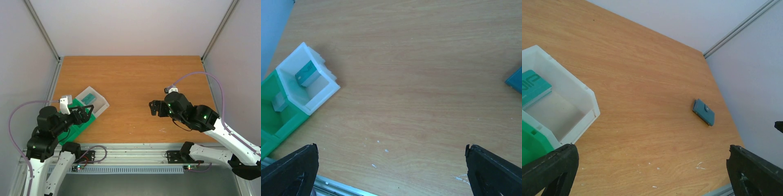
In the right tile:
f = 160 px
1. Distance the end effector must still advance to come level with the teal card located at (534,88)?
21.5 cm
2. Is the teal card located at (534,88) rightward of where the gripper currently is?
No
